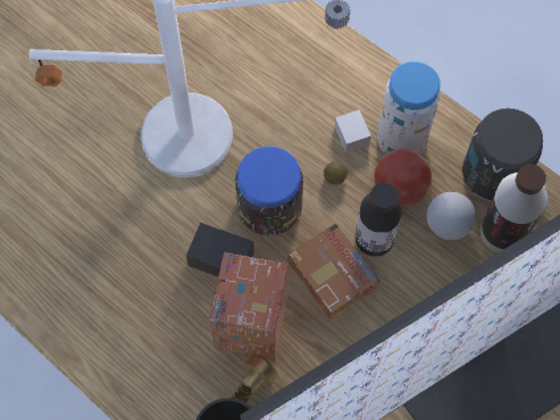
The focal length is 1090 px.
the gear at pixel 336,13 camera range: 1.07 m
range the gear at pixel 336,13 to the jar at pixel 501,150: 0.29 m
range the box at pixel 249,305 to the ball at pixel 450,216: 0.27 m
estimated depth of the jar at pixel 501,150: 1.25 m
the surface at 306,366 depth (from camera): 1.27 m
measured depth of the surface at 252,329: 1.17 m
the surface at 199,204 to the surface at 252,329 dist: 0.23 m
